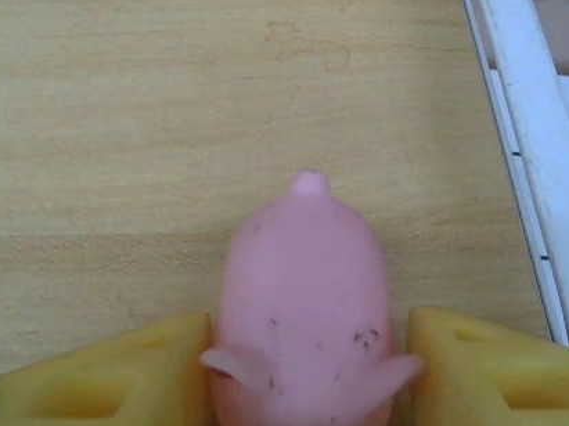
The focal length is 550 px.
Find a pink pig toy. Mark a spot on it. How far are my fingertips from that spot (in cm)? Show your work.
Where the fingertips would meet: pixel (309, 337), depth: about 9.3 cm
Pink pig toy: pixel (305, 361), depth: about 7.1 cm
Ahead = object depth - fingertip depth = 7.1 - 9.3 = -2.2 cm
Right of the fingertips: about -0.1 cm
Down from the fingertips: about -0.5 cm
Straight-line distance = sqrt(ahead^2 + right^2 + down^2) = sqrt((-2.2)^2 + (-0.1)^2 + (-0.5)^2) = 2.3 cm
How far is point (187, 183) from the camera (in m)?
0.12
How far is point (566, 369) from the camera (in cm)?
6.8
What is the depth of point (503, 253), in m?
0.12
